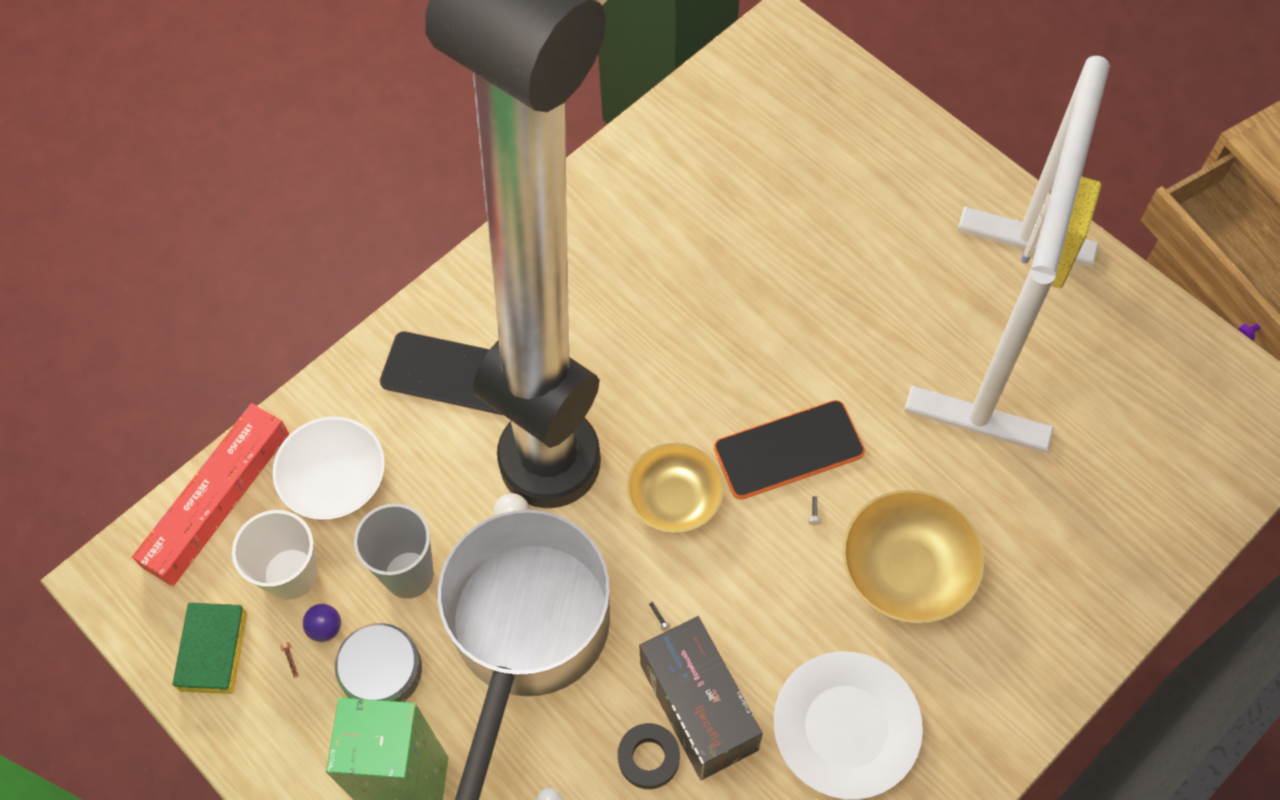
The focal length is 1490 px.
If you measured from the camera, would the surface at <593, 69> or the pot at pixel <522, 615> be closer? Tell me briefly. The pot at pixel <522, 615> is closest.
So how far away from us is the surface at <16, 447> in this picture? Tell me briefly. 261cm, roughly.
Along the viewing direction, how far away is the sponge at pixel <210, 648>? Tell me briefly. The depth is 152cm.
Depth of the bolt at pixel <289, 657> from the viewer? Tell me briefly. Roughly 153cm from the viewpoint.
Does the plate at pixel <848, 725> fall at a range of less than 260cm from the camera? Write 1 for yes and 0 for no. 1
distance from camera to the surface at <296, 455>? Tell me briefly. 163cm.
